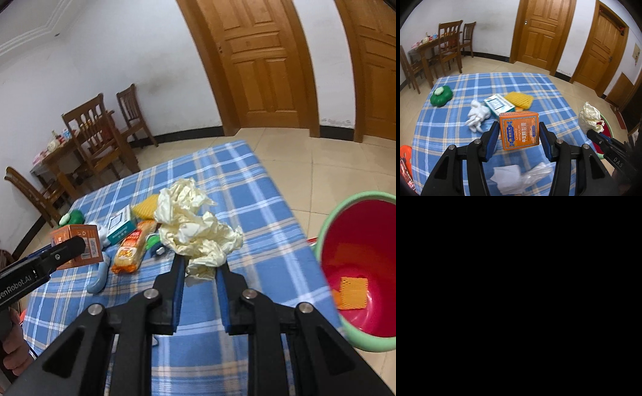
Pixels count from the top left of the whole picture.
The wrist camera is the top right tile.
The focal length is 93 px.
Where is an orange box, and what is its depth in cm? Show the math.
Location: (520, 129)
Opposite edges: (500, 131), (539, 128)
Apparent size = √((539 − 500)² + (131 − 128)²) = 39 px
Physical size ≈ 4.7 cm
Depth = focal length × physical size ÷ apparent size = 93 × 4.7 ÷ 39 = 11.2 cm
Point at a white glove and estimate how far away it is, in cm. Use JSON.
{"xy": [479, 118], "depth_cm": 19.7}
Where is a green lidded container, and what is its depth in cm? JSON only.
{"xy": [440, 96], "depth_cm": 22.1}
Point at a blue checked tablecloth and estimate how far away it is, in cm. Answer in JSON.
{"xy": [445, 135], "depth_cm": 16.9}
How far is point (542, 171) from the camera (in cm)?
13.4
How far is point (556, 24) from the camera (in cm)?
123.9
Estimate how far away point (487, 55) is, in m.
1.888
